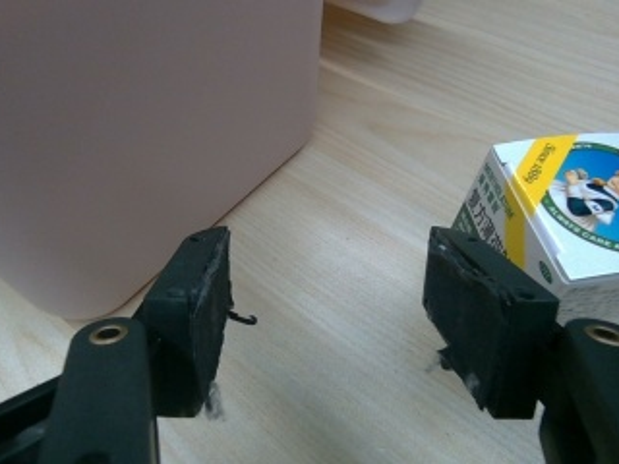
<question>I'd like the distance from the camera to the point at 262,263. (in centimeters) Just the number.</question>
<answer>17.0</answer>
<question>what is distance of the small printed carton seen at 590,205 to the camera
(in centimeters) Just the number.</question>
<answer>10.9</answer>
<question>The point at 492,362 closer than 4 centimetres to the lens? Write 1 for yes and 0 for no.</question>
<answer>0</answer>
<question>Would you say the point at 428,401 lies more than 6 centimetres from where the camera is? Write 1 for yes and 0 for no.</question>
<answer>1</answer>
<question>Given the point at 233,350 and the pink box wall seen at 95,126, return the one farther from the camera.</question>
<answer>point at 233,350</answer>
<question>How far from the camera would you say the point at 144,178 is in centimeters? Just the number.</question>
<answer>13.1</answer>
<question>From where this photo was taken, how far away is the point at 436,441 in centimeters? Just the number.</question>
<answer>13.4</answer>
